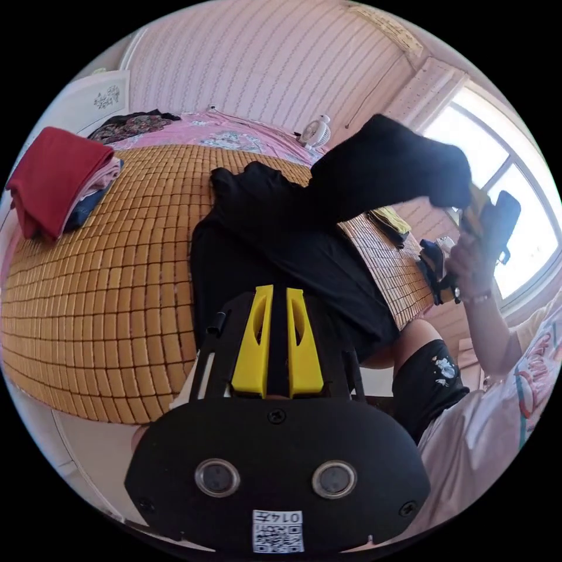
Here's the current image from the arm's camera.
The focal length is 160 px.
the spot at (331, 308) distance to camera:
310 mm
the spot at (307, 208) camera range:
442 mm
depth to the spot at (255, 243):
298 mm
